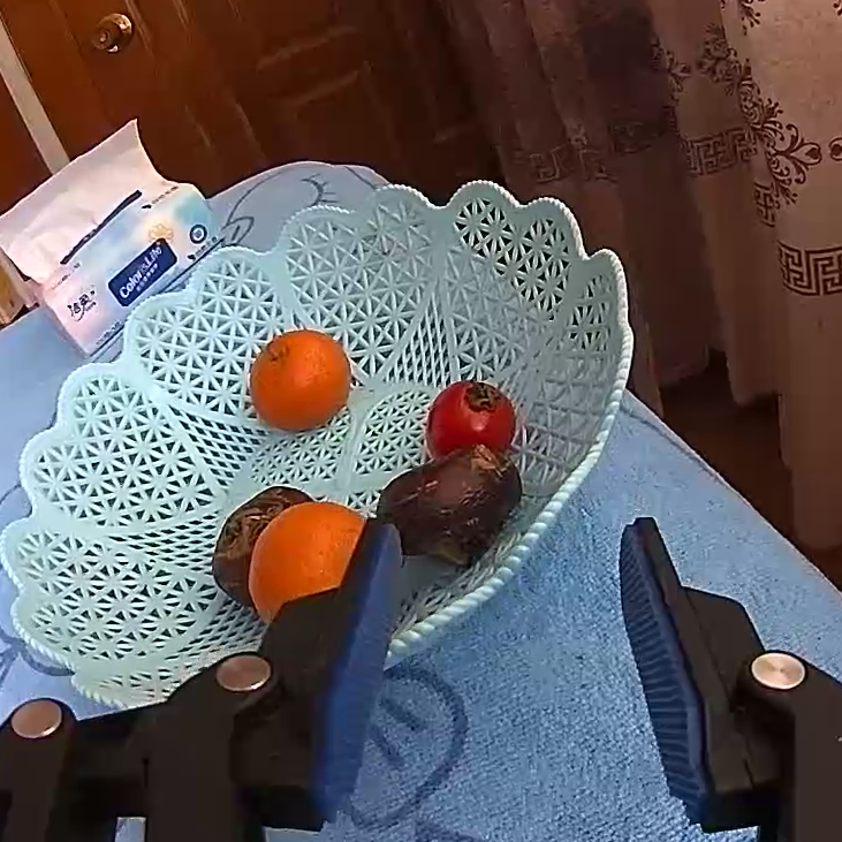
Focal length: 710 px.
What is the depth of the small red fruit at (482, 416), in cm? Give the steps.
Real size ≈ 2.7 cm
Endpoints: (427, 421), (515, 414)
Apparent size = √((515 − 427)² + (421 − 414)²) = 88 px
Depth = focal length × real size ÷ apparent size = 710 × 2.7 ÷ 88 = 21.8 cm
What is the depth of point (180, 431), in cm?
26.3
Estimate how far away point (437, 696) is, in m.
0.17
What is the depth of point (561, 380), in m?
0.22
